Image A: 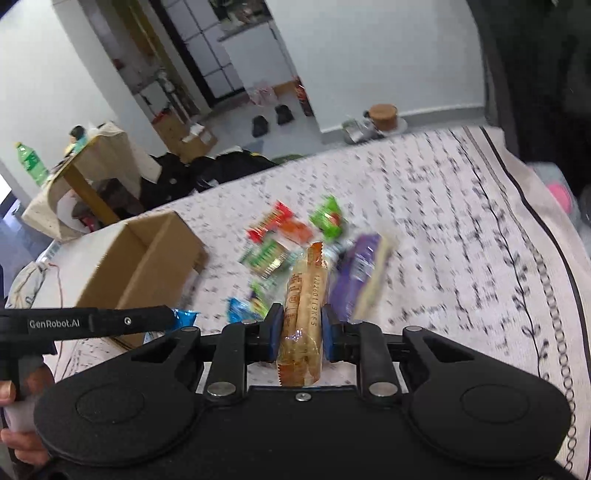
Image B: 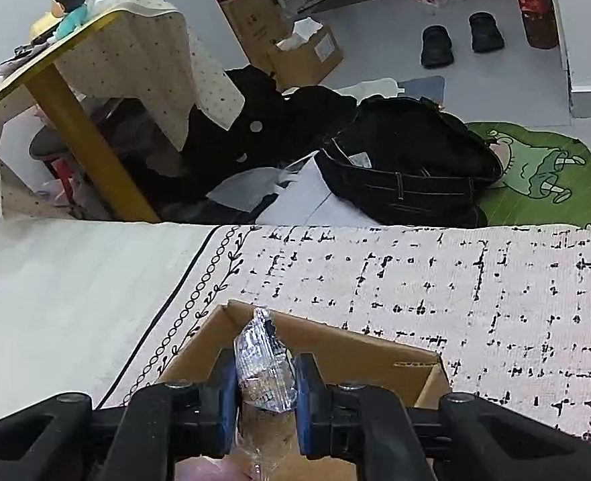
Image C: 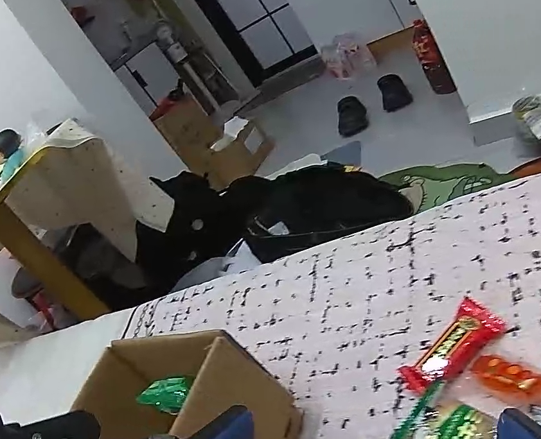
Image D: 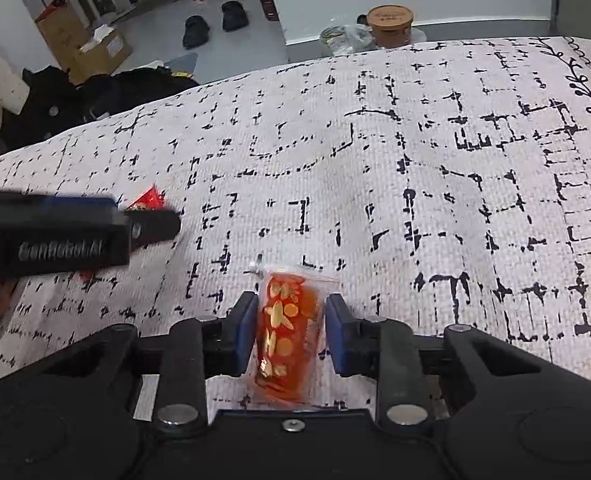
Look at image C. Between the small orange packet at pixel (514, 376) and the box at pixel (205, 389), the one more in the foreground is the small orange packet.
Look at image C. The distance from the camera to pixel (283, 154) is 209.3 cm.
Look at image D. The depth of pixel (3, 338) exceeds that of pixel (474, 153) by 3.5 cm.
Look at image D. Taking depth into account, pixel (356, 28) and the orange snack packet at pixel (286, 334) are 111.6 cm apart.
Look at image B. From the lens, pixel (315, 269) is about 45.7 cm away.
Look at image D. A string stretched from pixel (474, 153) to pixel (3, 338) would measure 33.9 cm.
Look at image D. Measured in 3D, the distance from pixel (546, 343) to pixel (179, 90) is 111.5 cm.
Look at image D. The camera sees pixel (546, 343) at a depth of 13.0 cm.
